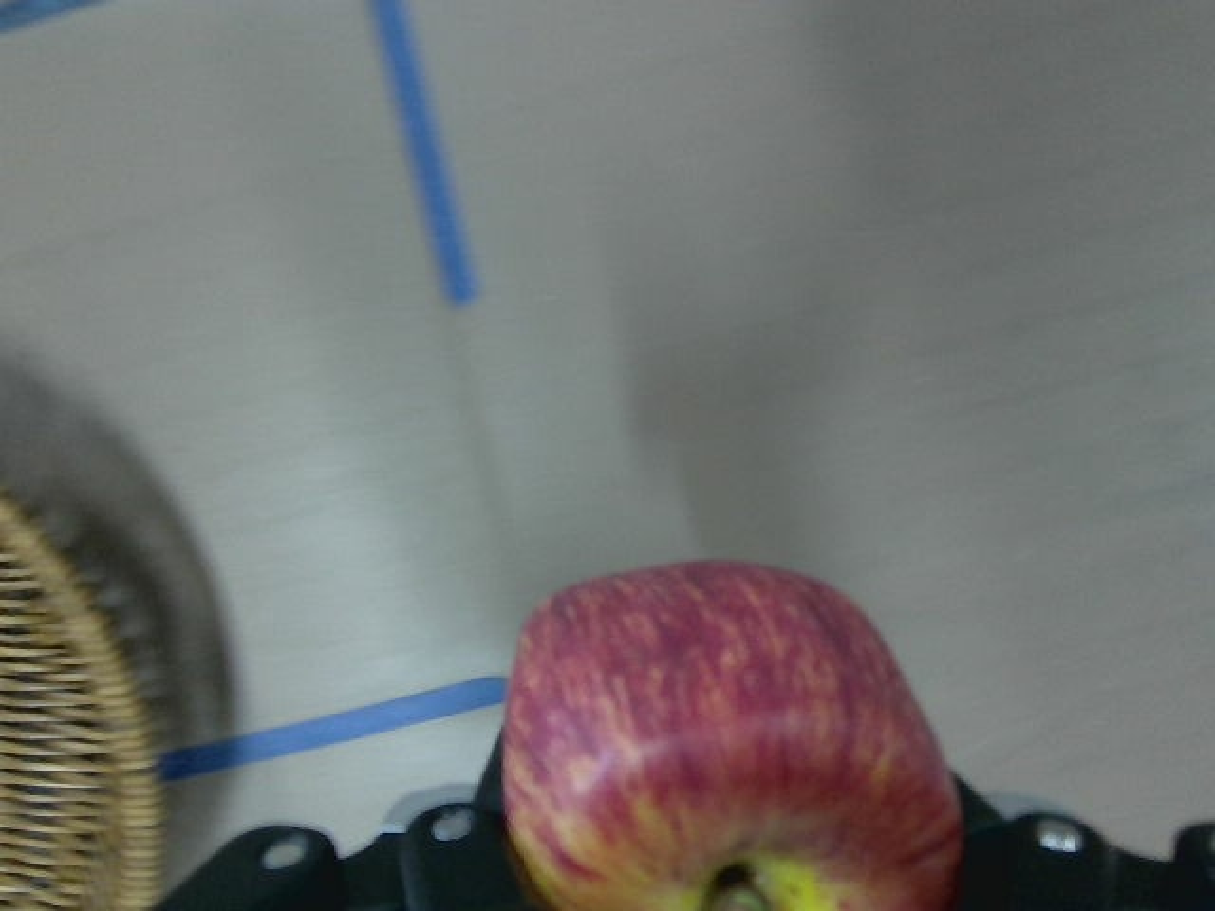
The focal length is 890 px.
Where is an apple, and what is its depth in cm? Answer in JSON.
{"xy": [718, 741], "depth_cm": 10.6}
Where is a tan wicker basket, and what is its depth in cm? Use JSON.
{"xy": [82, 811], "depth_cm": 28.5}
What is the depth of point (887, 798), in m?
0.108
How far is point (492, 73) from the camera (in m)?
0.258
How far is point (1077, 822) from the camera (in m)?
0.108
